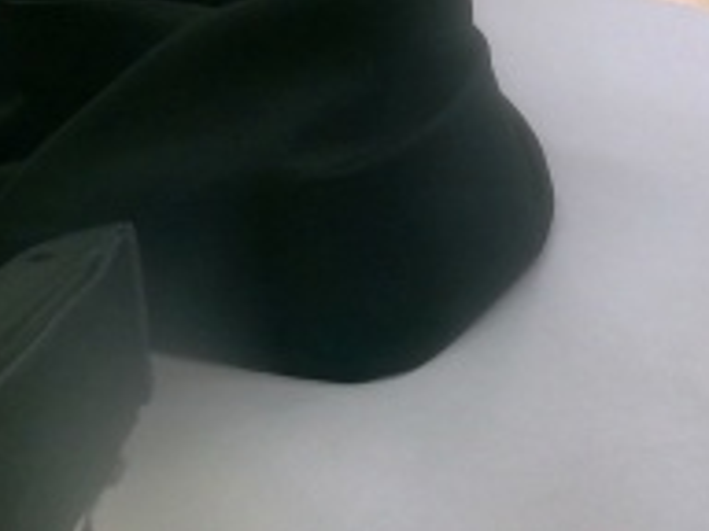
The spot at (433, 141) — depth? Write numbers in words.
=> Eight inches.
which one is more distant the spot at (68, 245) or the cloth located at (260, 145)
=> The cloth located at (260, 145).
Could you estimate how far the spot at (275, 455) is from the camera? Write numbers in words.
=> Seven inches.
Where along the depth axis is the spot at (179, 138), counting from the camera? Write numbers in words.
=> Eight inches.
Depth of the spot at (326, 108) from the viewer? Write numbers in words.
=> Eight inches.
In the actual world, the spot at (433, 141) is how far from the cloth located at (260, 145)? Write numbers in words.
=> Two inches.
Distance from the spot at (68, 245) to the spot at (179, 138)? Write numbers in words.
=> Five inches.
